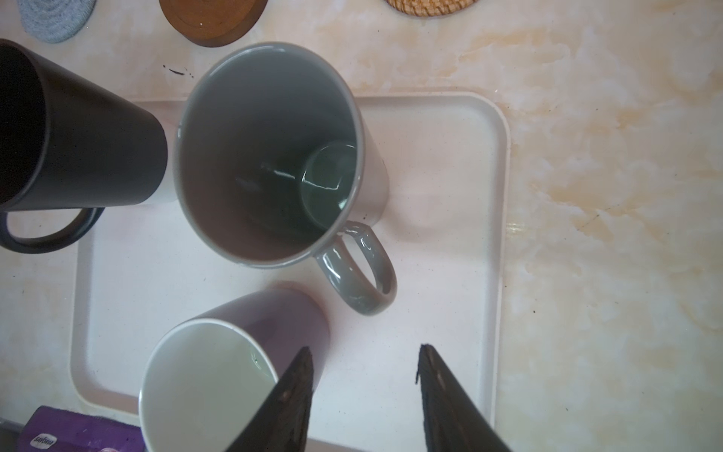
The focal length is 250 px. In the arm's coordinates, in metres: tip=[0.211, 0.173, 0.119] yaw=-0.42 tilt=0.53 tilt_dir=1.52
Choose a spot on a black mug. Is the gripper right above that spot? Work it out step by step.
Black mug: pixel (84, 149)
Where the gripper would land: (389, 288)
Error right in the picture ≈ -0.166 m
Error up in the picture ≈ 0.087 m
Picture right, in the arm's axes = (cos(yaw), sin(yaw)) = (cos(-0.42), sin(-0.42)) = (0.913, -0.408)
Picture up, in the arm's axes = (-sin(yaw), cos(yaw)) = (0.408, 0.913)
Move = error right · picture right + error up · picture up = -0.166 · (0.913, -0.408) + 0.087 · (0.408, 0.913) = (-0.116, 0.147) m
Goal = tip + move = (0.211, 0.173) + (-0.116, 0.147) = (0.095, 0.320) m
Distance to move = √((-0.116)² + 0.147²) = 0.187 m
Lined up (within 0.02 m)? 0.187 ≥ 0.02, so no
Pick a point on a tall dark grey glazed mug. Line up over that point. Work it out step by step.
Tall dark grey glazed mug: pixel (299, 187)
Where the gripper would land: (389, 288)
Error right in the picture ≈ -0.071 m
Error up in the picture ≈ 0.076 m
Picture right, in the arm's axes = (cos(yaw), sin(yaw)) = (cos(-0.42), sin(-0.42)) = (0.913, -0.408)
Picture up, in the arm's axes = (-sin(yaw), cos(yaw)) = (0.408, 0.913)
Move = error right · picture right + error up · picture up = -0.071 · (0.913, -0.408) + 0.076 · (0.408, 0.913) = (-0.034, 0.098) m
Goal = tip + move = (0.211, 0.173) + (-0.034, 0.098) = (0.177, 0.271) m
Distance to move = √((-0.034)² + 0.098²) = 0.104 m
Lined up before the move (within 0.02 m)? 0.104 ≥ 0.02, so no
